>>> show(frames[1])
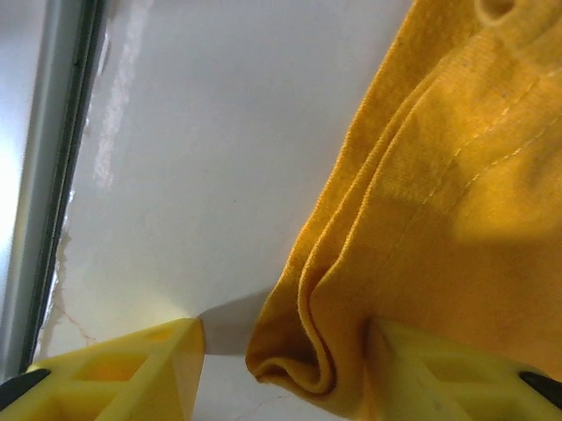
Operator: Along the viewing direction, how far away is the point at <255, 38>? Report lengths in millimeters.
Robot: 67 millimetres
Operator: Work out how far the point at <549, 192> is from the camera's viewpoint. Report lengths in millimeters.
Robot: 71 millimetres
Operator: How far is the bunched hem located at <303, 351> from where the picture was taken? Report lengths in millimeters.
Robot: 87 millimetres
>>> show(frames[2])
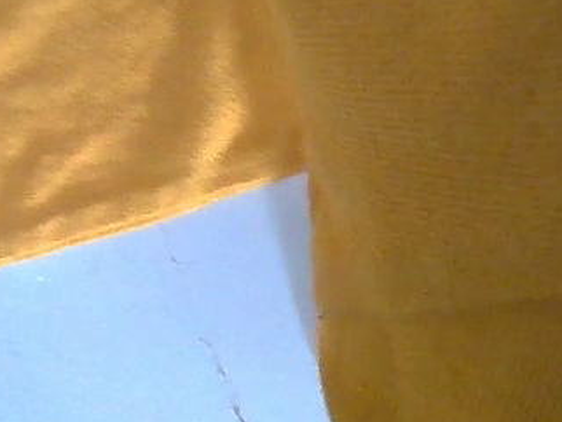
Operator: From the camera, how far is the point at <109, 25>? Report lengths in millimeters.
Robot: 125 millimetres
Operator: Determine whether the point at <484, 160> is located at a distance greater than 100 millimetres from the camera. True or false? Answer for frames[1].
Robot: False
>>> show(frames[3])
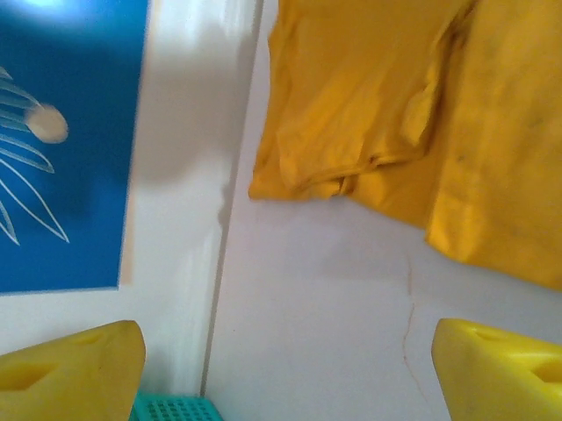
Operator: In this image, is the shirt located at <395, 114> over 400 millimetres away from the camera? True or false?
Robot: False
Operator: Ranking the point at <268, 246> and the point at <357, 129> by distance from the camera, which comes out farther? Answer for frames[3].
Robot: The point at <268, 246>
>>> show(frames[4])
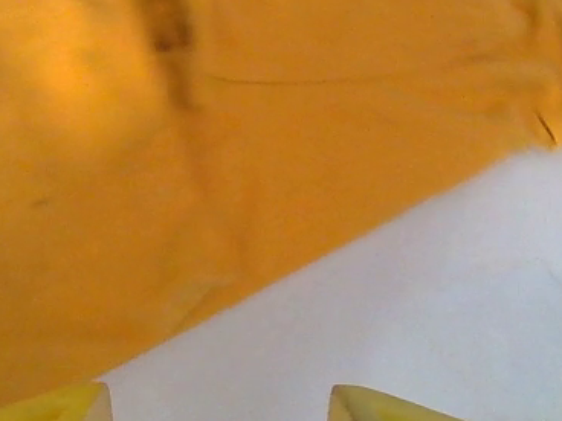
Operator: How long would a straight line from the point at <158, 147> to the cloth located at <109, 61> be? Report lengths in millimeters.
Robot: 33 millimetres
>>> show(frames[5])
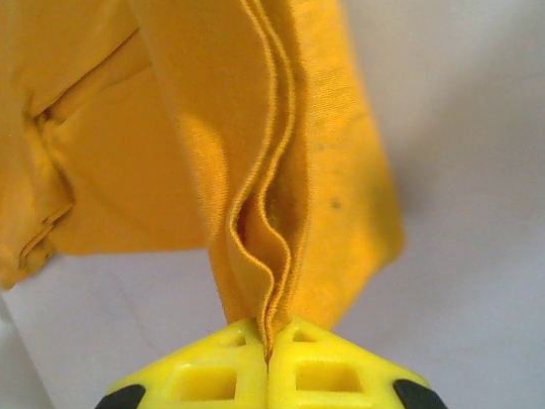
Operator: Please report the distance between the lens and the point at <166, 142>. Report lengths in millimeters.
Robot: 248 millimetres
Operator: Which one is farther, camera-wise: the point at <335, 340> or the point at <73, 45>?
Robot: The point at <73, 45>
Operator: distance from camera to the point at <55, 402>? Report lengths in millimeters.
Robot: 539 millimetres
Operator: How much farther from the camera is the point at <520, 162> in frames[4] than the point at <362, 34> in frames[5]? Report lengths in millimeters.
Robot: 146 millimetres
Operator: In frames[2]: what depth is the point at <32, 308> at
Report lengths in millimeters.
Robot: 173 millimetres
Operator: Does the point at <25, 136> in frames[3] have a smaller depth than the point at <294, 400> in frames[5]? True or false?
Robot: False
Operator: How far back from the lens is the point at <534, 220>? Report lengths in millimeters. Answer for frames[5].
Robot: 160 millimetres
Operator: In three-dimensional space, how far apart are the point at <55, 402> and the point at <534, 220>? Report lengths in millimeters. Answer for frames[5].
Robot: 612 millimetres
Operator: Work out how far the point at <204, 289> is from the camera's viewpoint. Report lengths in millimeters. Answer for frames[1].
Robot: 88 millimetres
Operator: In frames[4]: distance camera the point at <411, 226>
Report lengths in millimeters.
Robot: 276 millimetres
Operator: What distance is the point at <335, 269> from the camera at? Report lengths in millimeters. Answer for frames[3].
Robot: 299 millimetres
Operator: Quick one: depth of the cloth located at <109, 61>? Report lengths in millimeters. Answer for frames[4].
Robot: 196 millimetres
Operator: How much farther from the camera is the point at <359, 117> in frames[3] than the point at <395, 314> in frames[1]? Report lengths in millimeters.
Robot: 181 millimetres
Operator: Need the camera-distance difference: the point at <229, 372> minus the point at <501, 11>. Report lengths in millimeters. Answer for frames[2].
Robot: 76 millimetres
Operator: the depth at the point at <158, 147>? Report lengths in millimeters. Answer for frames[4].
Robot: 204 millimetres
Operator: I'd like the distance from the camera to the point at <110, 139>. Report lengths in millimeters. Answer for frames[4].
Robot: 195 millimetres
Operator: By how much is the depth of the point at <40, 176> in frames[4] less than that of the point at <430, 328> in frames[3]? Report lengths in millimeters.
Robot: 39 millimetres
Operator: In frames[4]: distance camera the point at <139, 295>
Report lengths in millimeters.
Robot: 201 millimetres
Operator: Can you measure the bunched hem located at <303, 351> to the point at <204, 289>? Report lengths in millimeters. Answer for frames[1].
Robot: 30 millimetres
